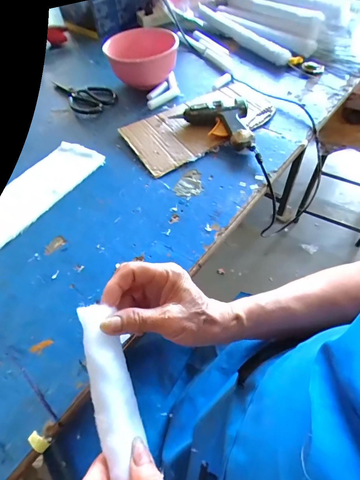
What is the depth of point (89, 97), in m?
0.601
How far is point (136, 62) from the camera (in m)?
0.540
